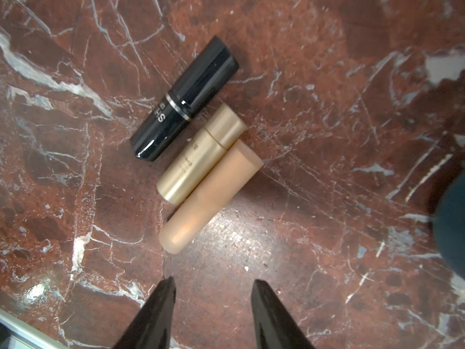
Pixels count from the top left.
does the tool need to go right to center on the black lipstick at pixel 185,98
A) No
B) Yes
A

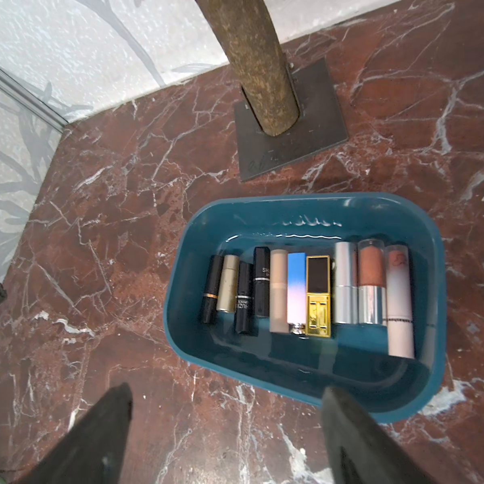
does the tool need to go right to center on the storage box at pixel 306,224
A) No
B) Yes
B

